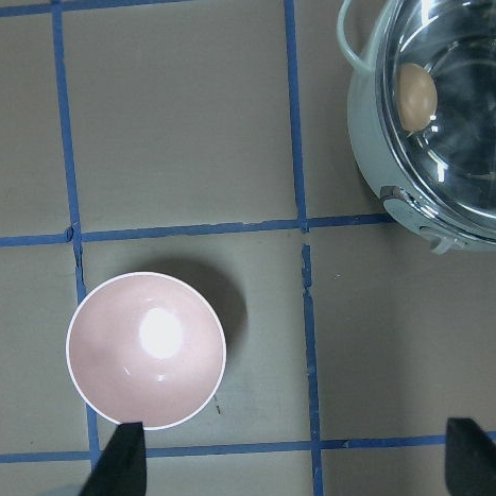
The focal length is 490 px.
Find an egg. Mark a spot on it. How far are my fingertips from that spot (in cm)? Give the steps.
Where the fingertips would meet: at (291, 433), depth ≈ 16.0 cm
Egg: at (416, 90), depth ≈ 42.6 cm
Forward = object depth − fingertip depth = 42.6 − 16.0 = 26.6 cm
Right of the fingertips ≈ 12.9 cm
Down from the fingertips ≈ -20.1 cm
Total distance = √(forward² + right² + down²) = √(26.6² + 12.9² + (-20.1)²) = 35.7 cm
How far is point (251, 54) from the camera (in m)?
0.503
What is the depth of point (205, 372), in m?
0.497
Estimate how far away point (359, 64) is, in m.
0.380
